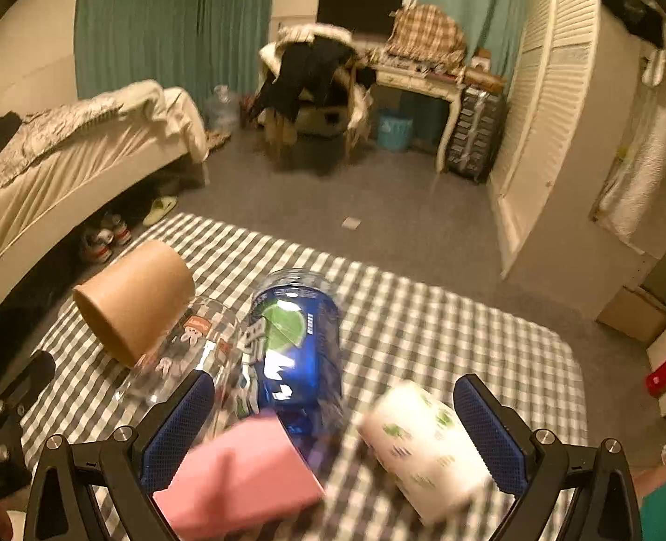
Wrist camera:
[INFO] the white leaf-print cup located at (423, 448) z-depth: 0.126 m
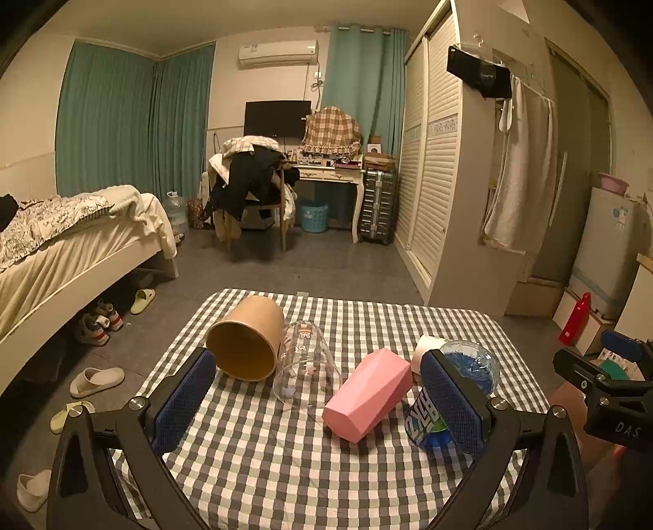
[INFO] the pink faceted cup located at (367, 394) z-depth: 0.215 m
